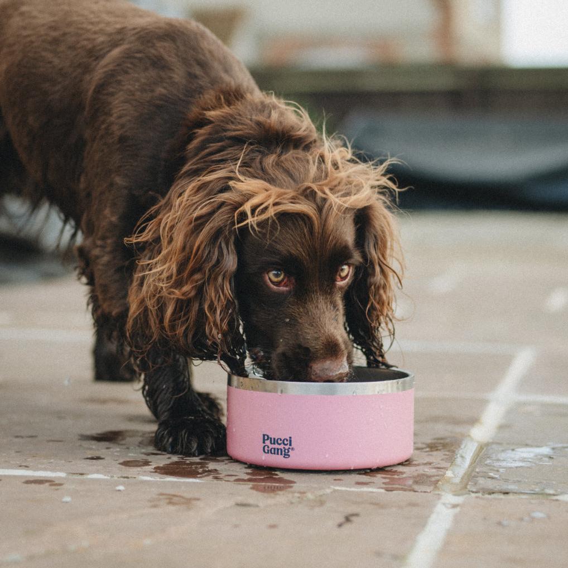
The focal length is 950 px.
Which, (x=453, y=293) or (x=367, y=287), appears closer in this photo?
(x=367, y=287)

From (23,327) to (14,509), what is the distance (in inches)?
134

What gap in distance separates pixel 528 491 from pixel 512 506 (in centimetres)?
15

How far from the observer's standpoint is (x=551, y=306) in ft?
20.3

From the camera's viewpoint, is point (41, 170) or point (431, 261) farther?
point (431, 261)

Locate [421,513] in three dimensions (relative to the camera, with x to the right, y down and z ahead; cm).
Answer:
(30, 50, 207)

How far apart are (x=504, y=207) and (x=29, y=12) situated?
267 inches

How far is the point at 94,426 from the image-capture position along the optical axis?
3.06m

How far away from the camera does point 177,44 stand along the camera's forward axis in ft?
10.3

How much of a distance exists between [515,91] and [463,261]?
3027 mm

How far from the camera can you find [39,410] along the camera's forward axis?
3295mm

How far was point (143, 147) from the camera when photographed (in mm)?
2965

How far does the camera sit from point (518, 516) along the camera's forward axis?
205 centimetres

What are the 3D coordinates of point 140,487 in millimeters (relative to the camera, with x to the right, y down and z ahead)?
(-343, 485, 2260)

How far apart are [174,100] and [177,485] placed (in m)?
1.30

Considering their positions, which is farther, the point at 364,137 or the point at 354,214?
the point at 364,137

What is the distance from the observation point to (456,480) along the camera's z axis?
238 centimetres

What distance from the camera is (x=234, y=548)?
1812 mm

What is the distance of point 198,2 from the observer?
27.4m

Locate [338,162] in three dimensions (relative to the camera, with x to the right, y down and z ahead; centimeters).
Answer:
(17, -37, 288)

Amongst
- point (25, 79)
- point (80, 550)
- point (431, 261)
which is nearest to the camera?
point (80, 550)

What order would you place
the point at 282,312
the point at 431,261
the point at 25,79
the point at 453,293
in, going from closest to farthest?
1. the point at 282,312
2. the point at 25,79
3. the point at 453,293
4. the point at 431,261

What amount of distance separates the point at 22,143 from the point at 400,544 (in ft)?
7.94
